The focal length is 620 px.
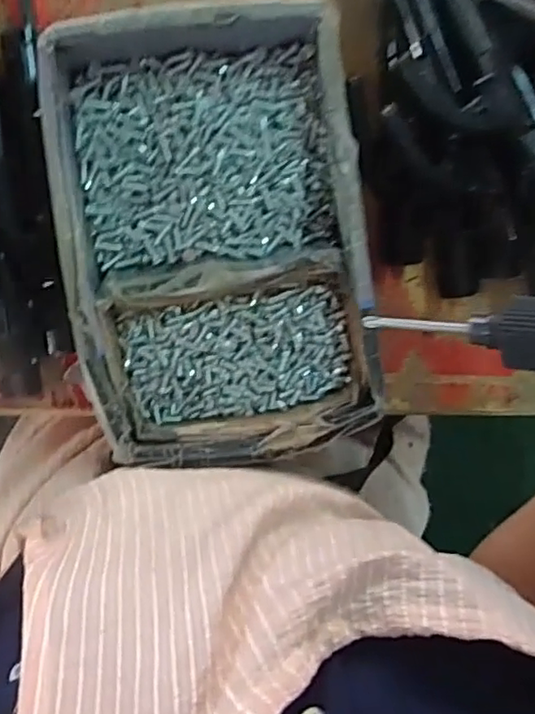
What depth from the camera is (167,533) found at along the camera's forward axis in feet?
0.97

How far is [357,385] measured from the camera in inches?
15.52

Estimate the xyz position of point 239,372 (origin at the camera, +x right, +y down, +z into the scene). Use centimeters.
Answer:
(-1.8, 1.0, 39.9)

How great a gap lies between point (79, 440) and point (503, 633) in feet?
1.04

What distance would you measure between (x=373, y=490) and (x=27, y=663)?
320 mm

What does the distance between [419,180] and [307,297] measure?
10.3 cm

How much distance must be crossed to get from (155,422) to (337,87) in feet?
0.77

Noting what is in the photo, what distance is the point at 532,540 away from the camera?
341mm

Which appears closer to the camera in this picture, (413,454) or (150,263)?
(150,263)

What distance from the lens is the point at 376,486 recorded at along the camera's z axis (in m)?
0.50

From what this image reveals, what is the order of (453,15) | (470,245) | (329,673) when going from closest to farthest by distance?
(329,673) → (453,15) → (470,245)

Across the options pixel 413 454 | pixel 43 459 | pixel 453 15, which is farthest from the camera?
pixel 413 454

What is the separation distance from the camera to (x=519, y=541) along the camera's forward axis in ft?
1.14

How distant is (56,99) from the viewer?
337 millimetres

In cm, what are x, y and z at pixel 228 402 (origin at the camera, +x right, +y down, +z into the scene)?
(-2.5, 2.9, 40.1)

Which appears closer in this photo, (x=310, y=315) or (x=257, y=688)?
(x=257, y=688)

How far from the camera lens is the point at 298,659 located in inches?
8.47

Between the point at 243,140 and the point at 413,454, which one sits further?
the point at 413,454

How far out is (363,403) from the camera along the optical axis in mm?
387

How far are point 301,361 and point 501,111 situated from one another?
0.19 m

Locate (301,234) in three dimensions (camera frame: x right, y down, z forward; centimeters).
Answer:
(2.2, -8.1, 40.6)

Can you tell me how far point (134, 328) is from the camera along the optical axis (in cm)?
38.8

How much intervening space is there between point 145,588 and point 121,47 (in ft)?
0.95
